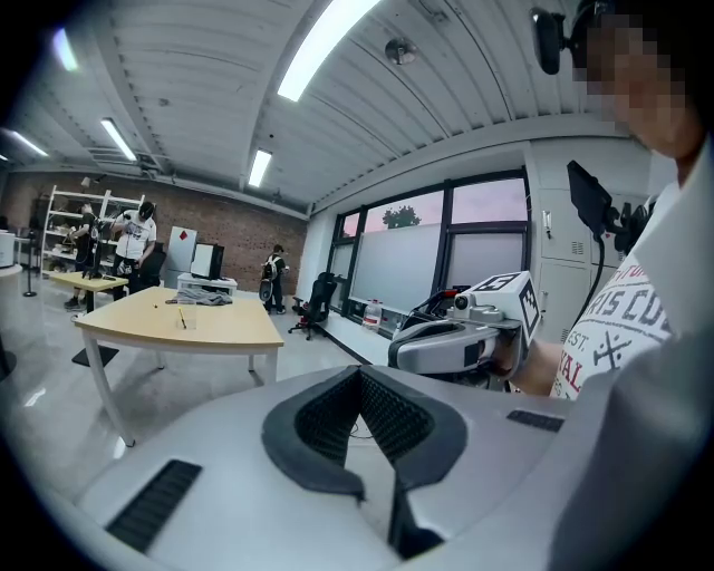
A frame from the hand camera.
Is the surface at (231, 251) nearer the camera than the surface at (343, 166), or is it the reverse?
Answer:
the surface at (343, 166)
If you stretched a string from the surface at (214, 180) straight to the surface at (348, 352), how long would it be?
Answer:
16.7 feet
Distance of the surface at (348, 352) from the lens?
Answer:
8.7 feet
